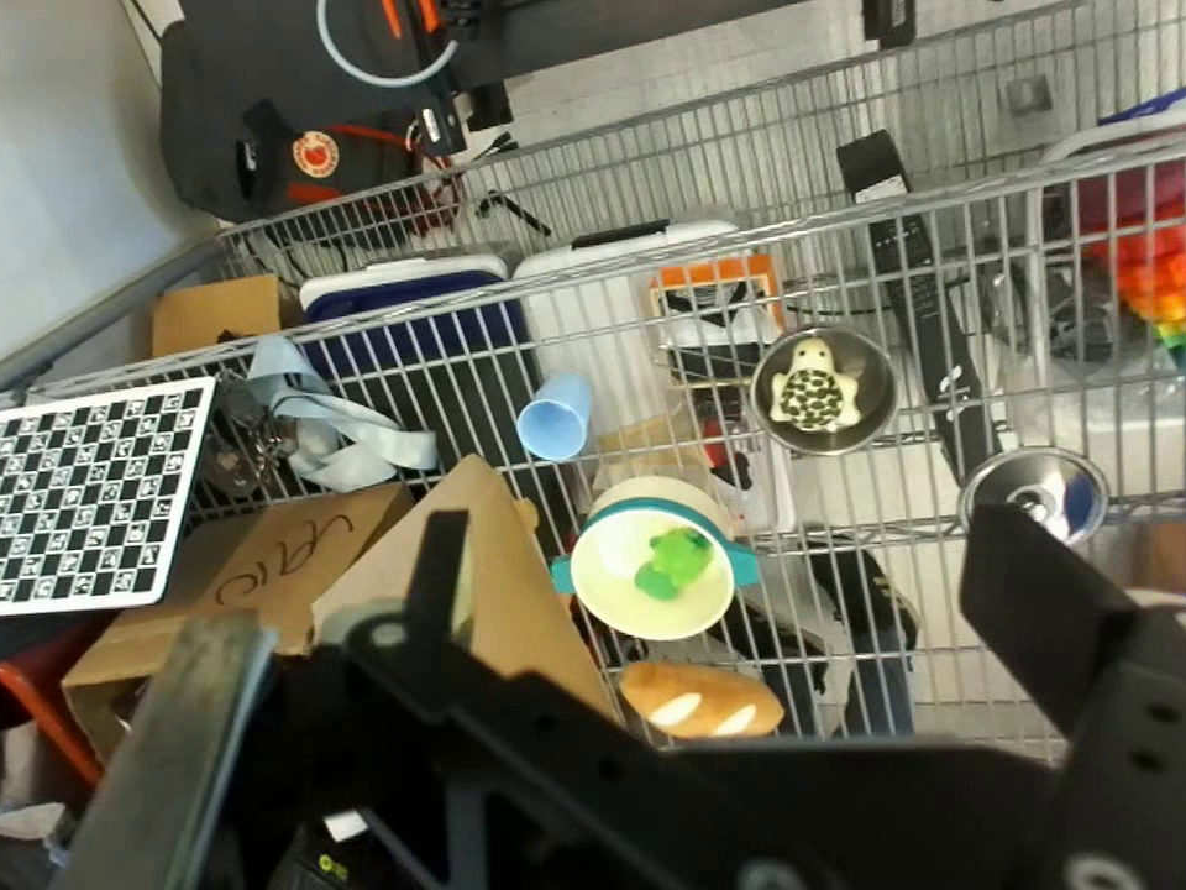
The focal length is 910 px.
Prompt: Which way should the checkered board at (47, 502) slide to reach the farther side edge of the photo, right or left?
Response: right

Prompt: After a quarter turn to the right, which edge would the checkered board at (47, 502) be closer to, the top or bottom?
Response: top

